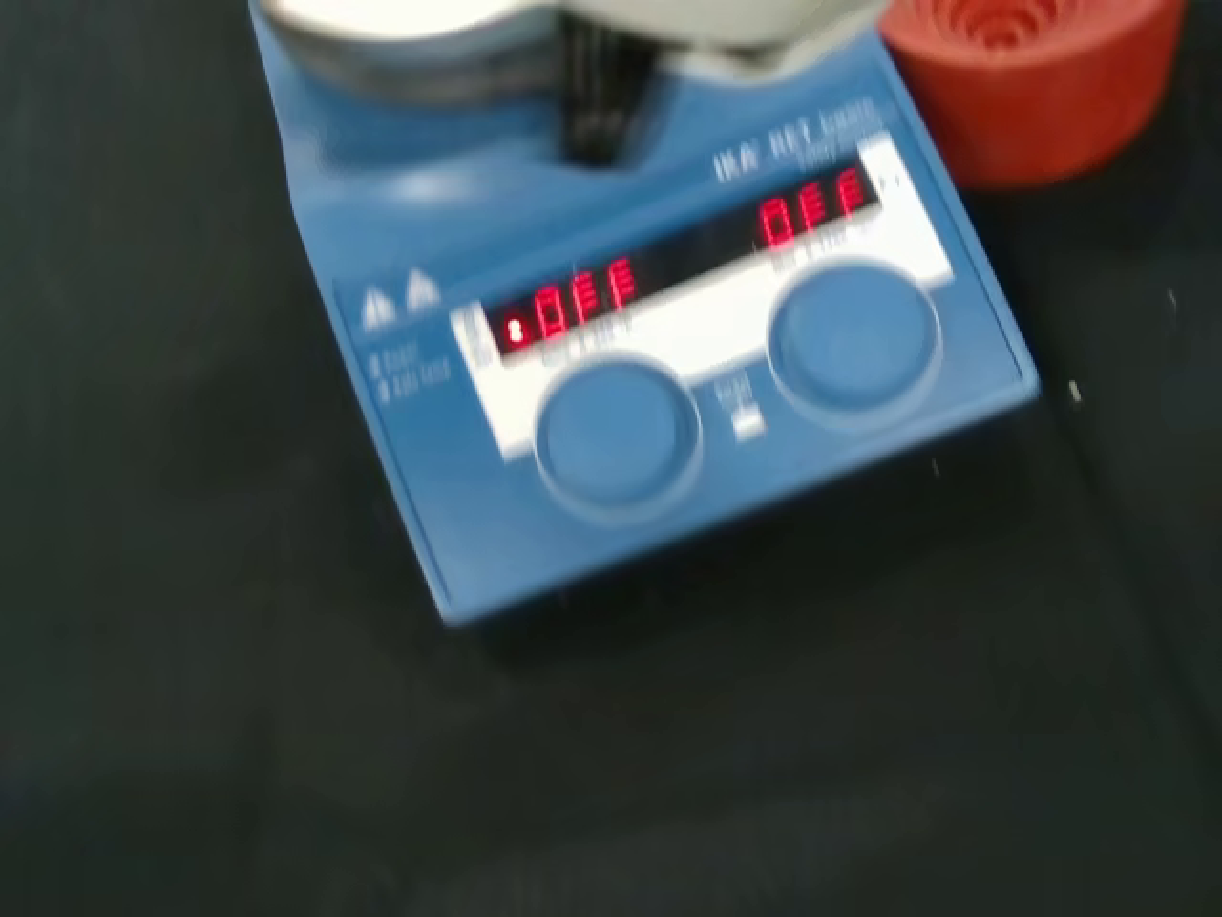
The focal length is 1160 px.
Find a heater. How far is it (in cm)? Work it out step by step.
Pixel: (667, 383)
Edge pixels: (332, 325), (911, 106)
Apparent size = sqrt((911 - 332)^2 + (325 - 106)^2) = 619 px
Real size: about 15.6 cm
Depth = focal length * real size / apparent size = 1160 * 15.6 / 619 = 29.2 cm
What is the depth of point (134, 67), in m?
0.440
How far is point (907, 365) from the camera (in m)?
0.274
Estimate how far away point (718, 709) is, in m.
0.291
